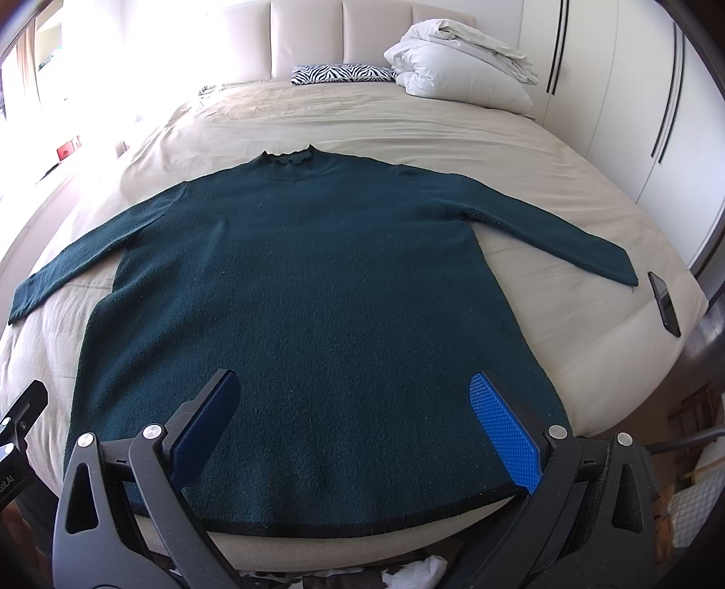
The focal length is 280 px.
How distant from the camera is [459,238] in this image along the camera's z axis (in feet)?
1.09

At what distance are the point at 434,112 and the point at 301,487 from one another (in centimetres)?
101.8

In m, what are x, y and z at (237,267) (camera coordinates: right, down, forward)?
(-0.130, -0.025, 0.285)

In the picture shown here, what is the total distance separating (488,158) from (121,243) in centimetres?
72.1

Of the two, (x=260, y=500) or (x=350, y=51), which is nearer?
(x=260, y=500)

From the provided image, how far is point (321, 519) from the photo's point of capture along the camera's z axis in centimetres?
14.1

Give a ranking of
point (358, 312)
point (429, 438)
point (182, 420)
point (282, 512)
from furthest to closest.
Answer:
point (358, 312)
point (429, 438)
point (282, 512)
point (182, 420)

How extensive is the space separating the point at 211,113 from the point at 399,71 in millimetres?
964

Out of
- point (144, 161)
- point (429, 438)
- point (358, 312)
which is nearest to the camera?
point (429, 438)

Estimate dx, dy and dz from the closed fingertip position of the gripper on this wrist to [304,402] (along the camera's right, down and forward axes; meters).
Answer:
(-0.041, 0.049, 0.071)

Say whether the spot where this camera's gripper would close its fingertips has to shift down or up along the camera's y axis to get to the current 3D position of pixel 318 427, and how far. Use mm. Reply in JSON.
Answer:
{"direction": "down", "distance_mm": 65}

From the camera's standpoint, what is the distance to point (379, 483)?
162mm

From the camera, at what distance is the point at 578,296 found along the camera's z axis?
0.29 metres

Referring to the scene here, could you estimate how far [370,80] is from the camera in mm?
1177

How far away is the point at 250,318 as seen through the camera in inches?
9.68

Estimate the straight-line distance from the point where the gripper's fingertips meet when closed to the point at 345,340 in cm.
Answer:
10.9

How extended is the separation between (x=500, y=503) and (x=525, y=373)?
4.70 inches

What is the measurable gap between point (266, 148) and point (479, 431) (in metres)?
0.59

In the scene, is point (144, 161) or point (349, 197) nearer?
point (349, 197)

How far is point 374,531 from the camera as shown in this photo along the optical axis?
0.450ft

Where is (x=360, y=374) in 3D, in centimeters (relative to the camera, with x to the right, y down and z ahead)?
(0.3, 6.7, 21.8)

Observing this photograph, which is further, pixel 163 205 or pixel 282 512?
pixel 163 205

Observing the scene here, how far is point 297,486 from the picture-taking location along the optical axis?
157mm

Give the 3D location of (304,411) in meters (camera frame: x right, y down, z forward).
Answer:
(-0.040, 0.091, 0.195)

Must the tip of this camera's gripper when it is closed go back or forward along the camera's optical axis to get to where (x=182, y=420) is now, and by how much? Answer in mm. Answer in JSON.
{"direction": "back", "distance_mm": 59}

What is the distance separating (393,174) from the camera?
44.0cm

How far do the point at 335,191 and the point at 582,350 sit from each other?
15.37 inches
